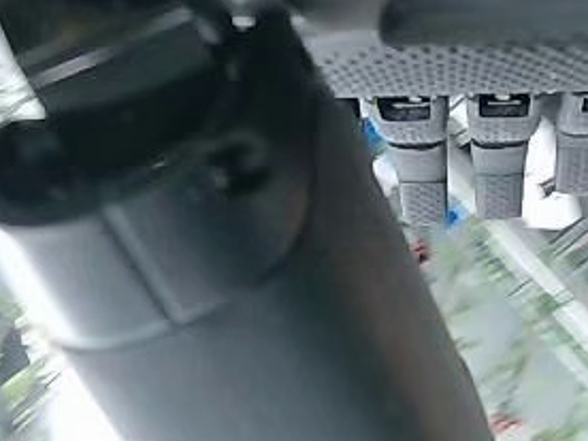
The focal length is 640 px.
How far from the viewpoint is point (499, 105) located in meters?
0.15

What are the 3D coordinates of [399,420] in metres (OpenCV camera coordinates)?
(0.010, 0.019, 0.060)

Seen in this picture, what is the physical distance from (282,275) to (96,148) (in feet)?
0.06

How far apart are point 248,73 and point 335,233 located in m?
0.01

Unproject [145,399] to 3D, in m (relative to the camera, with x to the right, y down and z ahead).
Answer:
(-0.013, 0.016, 0.058)

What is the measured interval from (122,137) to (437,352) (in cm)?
3.6

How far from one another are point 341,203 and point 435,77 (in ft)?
0.13

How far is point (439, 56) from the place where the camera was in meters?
0.08

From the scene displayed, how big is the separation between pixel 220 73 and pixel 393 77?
1.51 inches

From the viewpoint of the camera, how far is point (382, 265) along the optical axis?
0.06 meters

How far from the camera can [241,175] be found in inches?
2.01

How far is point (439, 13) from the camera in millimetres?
56

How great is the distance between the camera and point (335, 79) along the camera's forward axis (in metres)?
0.09

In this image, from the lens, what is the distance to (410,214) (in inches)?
7.39

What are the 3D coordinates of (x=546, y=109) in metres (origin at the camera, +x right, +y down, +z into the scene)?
(0.066, -0.030, 0.165)

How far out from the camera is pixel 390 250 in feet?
0.20

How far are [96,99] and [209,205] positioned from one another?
0.037ft

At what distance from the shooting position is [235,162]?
5.1 centimetres
